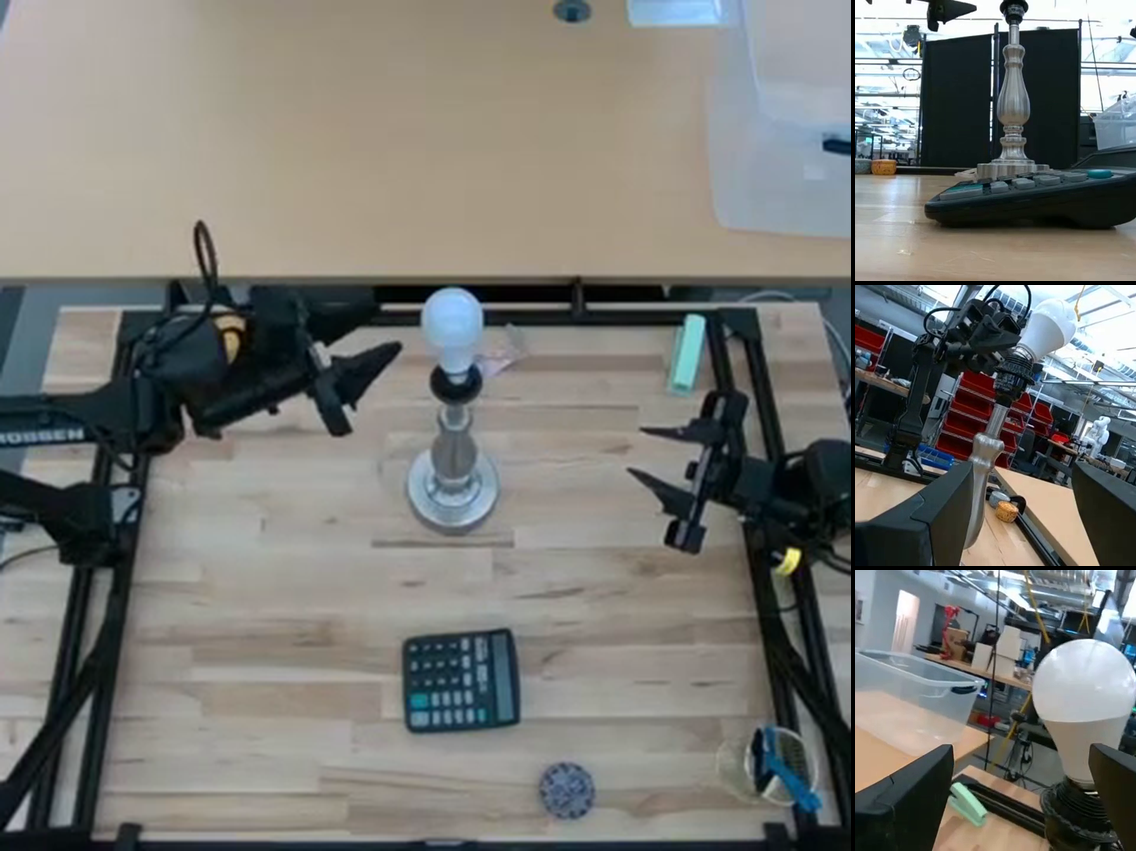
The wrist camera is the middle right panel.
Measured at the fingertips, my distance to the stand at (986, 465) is 19.3 cm.
